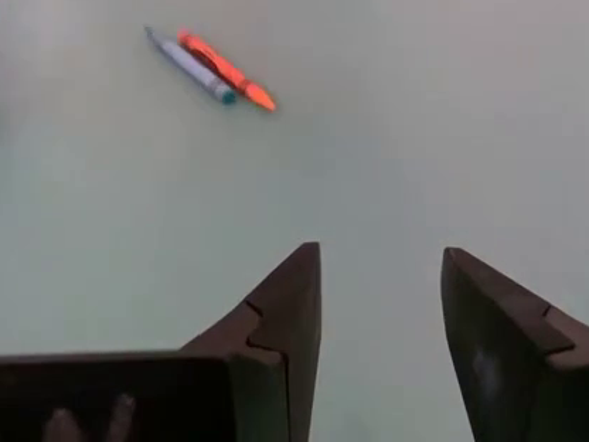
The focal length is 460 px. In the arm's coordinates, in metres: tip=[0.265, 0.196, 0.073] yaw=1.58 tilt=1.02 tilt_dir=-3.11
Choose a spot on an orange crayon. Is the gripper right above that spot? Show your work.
Orange crayon: at (196, 46)
Going straight down, the gripper lands at: (380, 366)
Error right in the picture ≈ -0.101 m
Error up in the picture ≈ 0.183 m
Picture right, in the arm's axes = (cos(yaw), sin(yaw)) = (cos(1.58), sin(1.58)) = (-0.009, 1.000)
Picture up, in the arm's axes = (-sin(yaw), cos(yaw)) = (-1.000, -0.009)
Move = error right × picture right + error up × picture up = -0.101 × (-0.009, 1.000) + 0.183 × (-1.000, -0.009) = (-0.182, -0.103) m
Goal = tip + move = (0.265, 0.196) + (-0.182, -0.103) = (0.083, 0.093) m
Length of the move = √((-0.182)² + (-0.103)²) = 0.209 m
Lined up (within 0.02 m)? 0.209 ≥ 0.02, so no
